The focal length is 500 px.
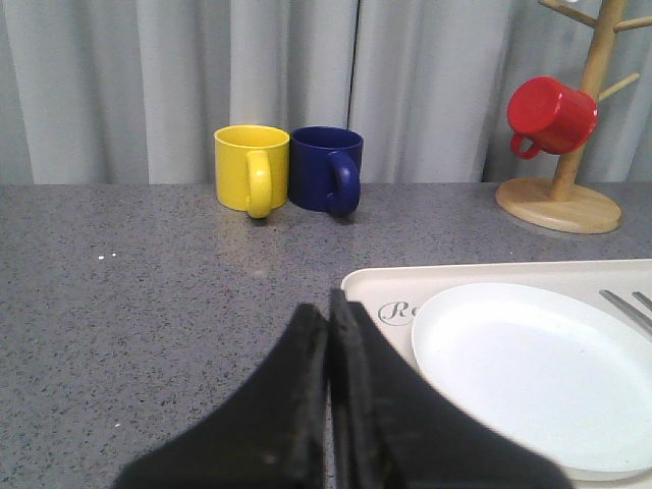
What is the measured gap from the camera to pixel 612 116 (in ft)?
2.348

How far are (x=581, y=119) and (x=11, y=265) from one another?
58.4cm

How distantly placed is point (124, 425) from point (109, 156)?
0.436 m

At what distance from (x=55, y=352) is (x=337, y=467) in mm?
328

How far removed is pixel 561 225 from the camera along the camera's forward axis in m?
0.589

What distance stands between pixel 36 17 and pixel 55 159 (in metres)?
0.163

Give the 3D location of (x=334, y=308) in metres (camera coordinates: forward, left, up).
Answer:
(0.119, -0.002, -0.021)

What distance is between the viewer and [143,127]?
2.088 feet

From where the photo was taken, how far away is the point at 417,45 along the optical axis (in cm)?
63.2

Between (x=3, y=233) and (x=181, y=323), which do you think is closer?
(x=181, y=323)

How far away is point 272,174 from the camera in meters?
0.570

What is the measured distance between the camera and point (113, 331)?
0.386 meters

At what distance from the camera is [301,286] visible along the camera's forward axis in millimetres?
456

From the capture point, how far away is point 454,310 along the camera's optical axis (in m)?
0.422

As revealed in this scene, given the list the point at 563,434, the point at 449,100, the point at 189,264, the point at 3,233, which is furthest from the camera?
the point at 449,100

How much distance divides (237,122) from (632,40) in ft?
1.748

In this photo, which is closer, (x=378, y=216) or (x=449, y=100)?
(x=378, y=216)

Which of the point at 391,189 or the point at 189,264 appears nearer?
the point at 189,264

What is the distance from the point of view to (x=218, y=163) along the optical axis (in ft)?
1.927

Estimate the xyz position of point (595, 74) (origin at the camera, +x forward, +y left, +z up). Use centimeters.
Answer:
(56.6, -30.1, 16.5)

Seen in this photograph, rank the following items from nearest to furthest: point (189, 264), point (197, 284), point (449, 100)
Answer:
point (197, 284) → point (189, 264) → point (449, 100)

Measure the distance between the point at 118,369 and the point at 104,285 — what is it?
113 millimetres

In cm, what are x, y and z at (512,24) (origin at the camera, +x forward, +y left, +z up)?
(62.7, -23.1, 24.5)
